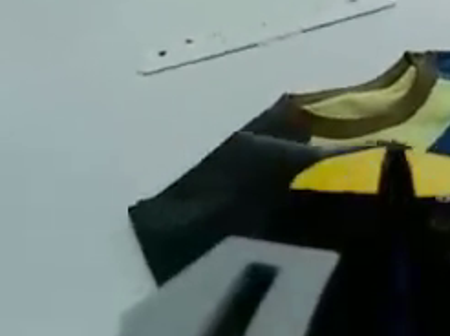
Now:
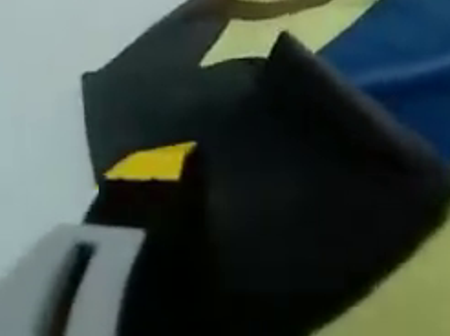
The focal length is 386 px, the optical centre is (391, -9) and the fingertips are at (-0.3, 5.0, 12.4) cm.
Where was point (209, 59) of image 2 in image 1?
[298, 181]
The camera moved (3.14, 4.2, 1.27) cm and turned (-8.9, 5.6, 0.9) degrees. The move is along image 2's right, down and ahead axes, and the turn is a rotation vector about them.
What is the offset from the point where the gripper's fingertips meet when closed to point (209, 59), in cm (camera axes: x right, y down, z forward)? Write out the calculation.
Same point in image 1: (298, 181)
Lens distortion: too large to triangulate
Estimated depth ≈ 21.7 cm
Right of the camera ≈ -11.3 cm
Down from the camera ≈ 4.2 cm
Offset = (right, down, depth) − fingertips = (-11.3, 4.2, 21.7) − (-0.3, 5.0, 12.4) = (-11.0, -0.8, 9.3) cm
Is that point where the fingertips would close? no
